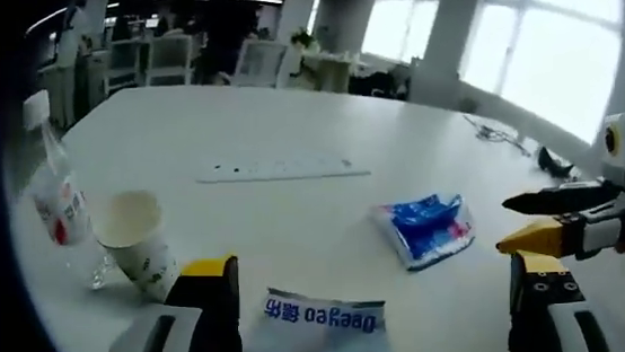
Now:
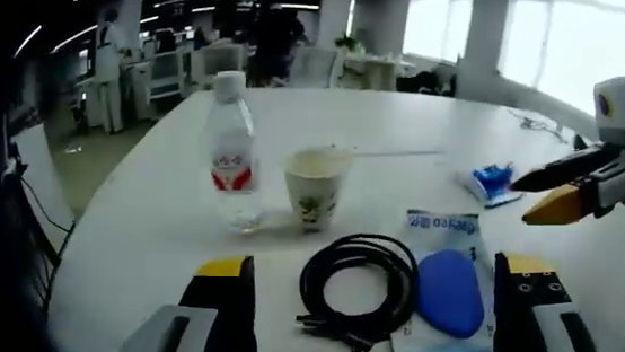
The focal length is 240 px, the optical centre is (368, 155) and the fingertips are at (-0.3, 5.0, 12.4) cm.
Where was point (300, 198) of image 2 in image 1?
[116, 262]
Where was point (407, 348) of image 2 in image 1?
out of view
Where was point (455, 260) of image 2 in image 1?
out of view
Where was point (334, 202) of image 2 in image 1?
[155, 273]
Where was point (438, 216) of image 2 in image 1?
[314, 303]
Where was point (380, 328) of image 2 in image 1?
out of view
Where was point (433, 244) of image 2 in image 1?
[303, 348]
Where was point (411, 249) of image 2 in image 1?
out of view
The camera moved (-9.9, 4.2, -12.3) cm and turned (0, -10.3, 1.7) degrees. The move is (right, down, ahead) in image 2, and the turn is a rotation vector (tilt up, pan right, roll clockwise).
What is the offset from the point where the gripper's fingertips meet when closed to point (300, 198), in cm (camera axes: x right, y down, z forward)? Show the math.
In image 1: (116, 262)
Lens distortion: too large to triangulate
Depth by eye ~ 24.5 cm
Right of the camera ~ -7.2 cm
Down from the camera ~ 4.5 cm
Offset = (right, down, depth) - fingertips = (-7.2, 4.5, 24.5) - (-0.3, 5.0, 12.4) = (-6.9, -0.5, 12.1) cm
If I closed now, would that point be between the fingertips? no
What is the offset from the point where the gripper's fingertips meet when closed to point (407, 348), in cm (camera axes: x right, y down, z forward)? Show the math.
In image 1: out of view, so can't triangulate
Depth by eye ~ 14.5 cm
Right of the camera ~ 3.2 cm
Down from the camera ~ 15.4 cm
Offset = (right, down, depth) - fingertips = (3.2, 15.4, 14.5) - (-0.3, 5.0, 12.4) = (3.5, 10.4, 2.1) cm
If I closed now, would that point be between the fingertips? no
